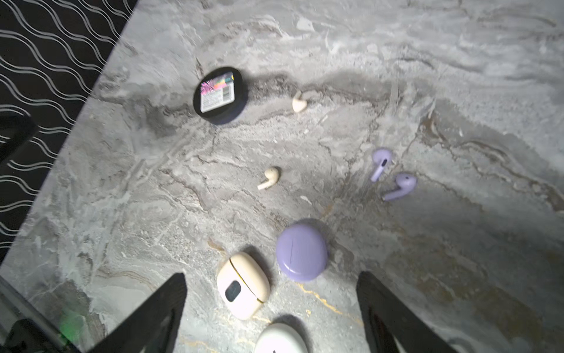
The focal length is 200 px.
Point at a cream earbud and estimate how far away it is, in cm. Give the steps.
Location: (271, 173)
Edge pixels: (265, 188), (275, 167)
Apparent size = sqrt((275 - 265)**2 + (188 - 167)**2) = 23 px
Real size ~ 2.6 cm
Depth = focal length * real size / apparent size = 200 * 2.6 / 23 = 22.6 cm
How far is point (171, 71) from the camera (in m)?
0.369
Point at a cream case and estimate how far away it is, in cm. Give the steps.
Location: (243, 287)
Edge pixels: (223, 300), (262, 270)
Apparent size = sqrt((262 - 223)**2 + (300 - 270)**2) = 49 px
Real size ~ 4.6 cm
Depth = focal length * real size / apparent size = 200 * 4.6 / 49 = 18.8 cm
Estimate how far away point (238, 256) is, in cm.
20.6
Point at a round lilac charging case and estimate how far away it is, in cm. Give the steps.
Location: (300, 244)
Edge pixels: (276, 253), (327, 253)
Apparent size = 327 - 276 = 51 px
Real size ~ 5.0 cm
Depth = focal length * real size / apparent size = 200 * 5.0 / 51 = 19.6 cm
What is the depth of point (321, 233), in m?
0.205
